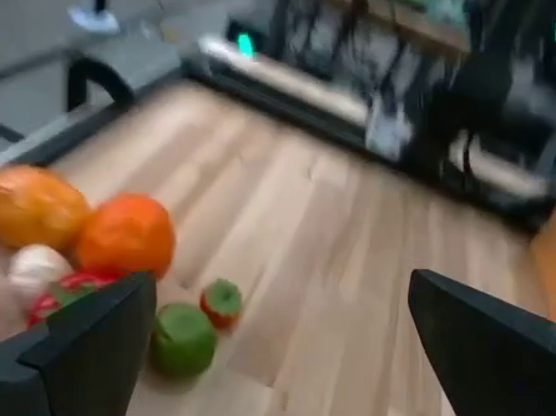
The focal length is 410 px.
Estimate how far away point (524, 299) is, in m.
0.450
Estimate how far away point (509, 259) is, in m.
0.498
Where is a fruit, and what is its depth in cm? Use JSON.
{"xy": [127, 239], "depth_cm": 28.4}
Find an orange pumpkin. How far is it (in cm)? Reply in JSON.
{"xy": [30, 209], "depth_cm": 28.9}
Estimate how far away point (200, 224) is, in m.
0.395
